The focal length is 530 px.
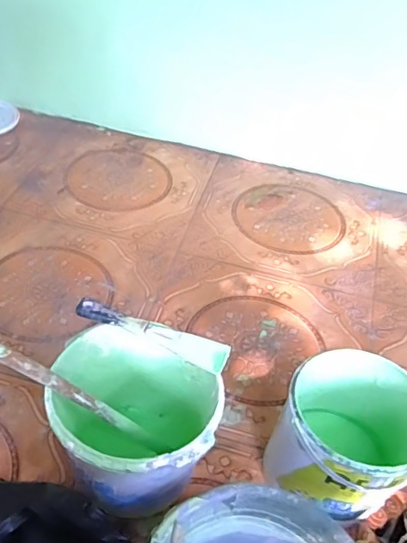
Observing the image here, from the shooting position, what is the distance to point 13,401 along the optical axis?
79.5 cm

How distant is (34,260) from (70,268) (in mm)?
75

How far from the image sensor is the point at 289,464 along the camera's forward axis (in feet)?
2.241

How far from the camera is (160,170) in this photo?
1.320 meters

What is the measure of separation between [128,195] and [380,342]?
62.6cm

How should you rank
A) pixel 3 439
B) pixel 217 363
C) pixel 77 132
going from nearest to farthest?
1. pixel 217 363
2. pixel 3 439
3. pixel 77 132

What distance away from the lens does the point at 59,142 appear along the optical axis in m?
1.367

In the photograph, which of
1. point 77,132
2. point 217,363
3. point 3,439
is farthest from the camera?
point 77,132

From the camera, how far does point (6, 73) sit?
5.277ft

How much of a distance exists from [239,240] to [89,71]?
0.716 metres

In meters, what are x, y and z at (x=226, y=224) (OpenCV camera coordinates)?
(0.047, -0.097, 1.201)

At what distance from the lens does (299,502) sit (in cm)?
56.9

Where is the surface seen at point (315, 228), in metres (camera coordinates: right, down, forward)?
(0.241, -0.087, 1.224)

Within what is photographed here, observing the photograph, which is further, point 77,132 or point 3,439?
point 77,132

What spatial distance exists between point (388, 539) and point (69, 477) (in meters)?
0.436

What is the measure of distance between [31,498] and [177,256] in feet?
2.073

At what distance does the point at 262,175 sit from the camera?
1.361 m

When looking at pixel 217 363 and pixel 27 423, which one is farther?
pixel 27 423

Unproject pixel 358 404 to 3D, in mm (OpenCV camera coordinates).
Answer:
(224, 196, 777)

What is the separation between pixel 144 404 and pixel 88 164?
705mm

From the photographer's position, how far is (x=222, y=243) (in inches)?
45.34

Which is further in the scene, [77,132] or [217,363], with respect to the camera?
[77,132]

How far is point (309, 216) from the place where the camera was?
1.255 meters
